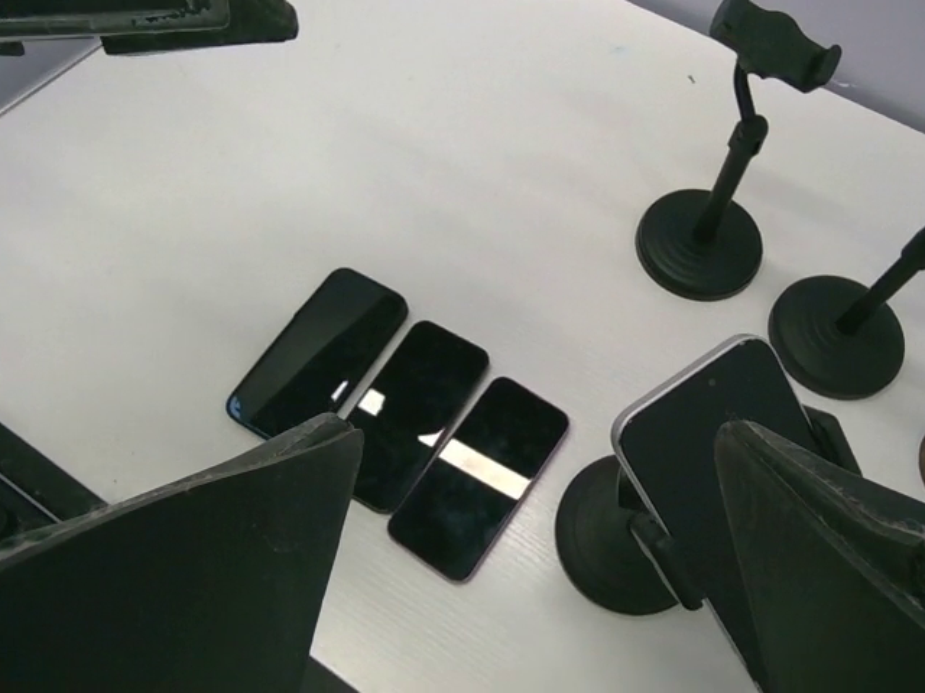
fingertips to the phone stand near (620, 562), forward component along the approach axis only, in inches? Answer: 3.1 inches
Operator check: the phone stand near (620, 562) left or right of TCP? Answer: right
